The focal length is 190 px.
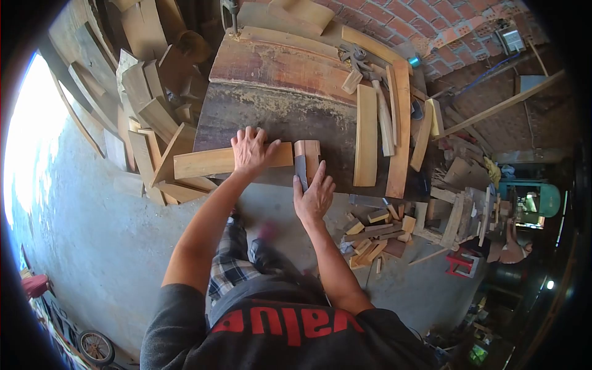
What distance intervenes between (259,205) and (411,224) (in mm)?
1269

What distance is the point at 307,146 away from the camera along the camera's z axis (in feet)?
1.56

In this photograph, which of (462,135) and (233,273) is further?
(462,135)

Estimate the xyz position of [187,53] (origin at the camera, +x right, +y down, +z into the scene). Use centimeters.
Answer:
(-56.1, -68.6, 68.4)

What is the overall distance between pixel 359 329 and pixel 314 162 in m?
0.38

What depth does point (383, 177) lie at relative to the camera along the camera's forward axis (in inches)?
22.72

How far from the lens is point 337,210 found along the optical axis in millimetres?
1372

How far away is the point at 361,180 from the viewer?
55.2 centimetres

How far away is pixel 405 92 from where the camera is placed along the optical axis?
54.5 centimetres

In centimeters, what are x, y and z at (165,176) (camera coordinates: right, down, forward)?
(-59.6, -4.1, 71.4)

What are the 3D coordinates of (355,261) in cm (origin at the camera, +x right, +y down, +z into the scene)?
(48.2, 61.0, 140.4)

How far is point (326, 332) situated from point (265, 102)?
0.54 m

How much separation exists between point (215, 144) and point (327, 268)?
41.2cm

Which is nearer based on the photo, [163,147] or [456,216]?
[163,147]

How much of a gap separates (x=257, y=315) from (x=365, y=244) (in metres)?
1.30

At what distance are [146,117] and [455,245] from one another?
2.07 m

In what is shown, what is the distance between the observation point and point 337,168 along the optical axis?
550mm

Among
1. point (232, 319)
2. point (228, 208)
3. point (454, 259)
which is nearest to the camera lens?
point (232, 319)

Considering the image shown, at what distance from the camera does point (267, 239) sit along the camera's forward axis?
116.1 cm

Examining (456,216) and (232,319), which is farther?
(456,216)

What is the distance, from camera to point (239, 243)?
689mm

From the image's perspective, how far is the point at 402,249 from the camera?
1473mm

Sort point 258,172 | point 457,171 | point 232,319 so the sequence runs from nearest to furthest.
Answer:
point 232,319
point 258,172
point 457,171
